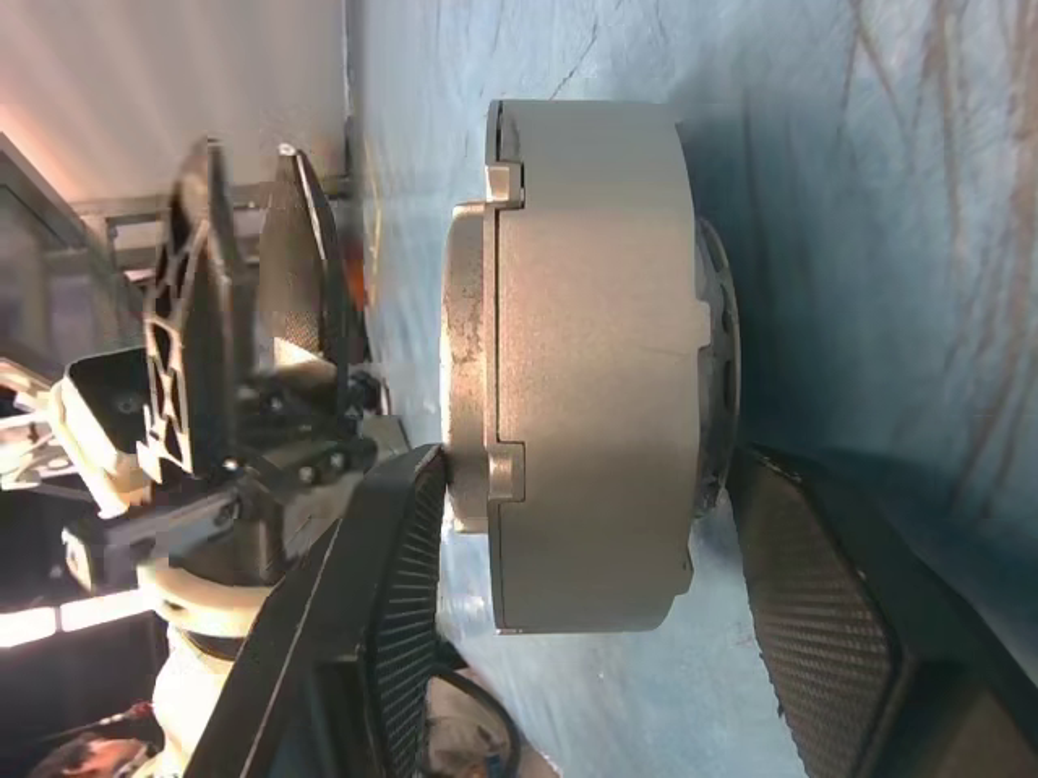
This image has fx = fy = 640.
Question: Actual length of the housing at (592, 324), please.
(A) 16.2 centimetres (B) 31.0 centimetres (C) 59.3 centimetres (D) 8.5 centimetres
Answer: (D) 8.5 centimetres

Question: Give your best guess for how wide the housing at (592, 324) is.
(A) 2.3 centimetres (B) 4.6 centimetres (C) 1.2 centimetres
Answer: (B) 4.6 centimetres

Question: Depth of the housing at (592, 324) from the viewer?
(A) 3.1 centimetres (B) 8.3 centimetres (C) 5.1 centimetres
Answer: (B) 8.3 centimetres

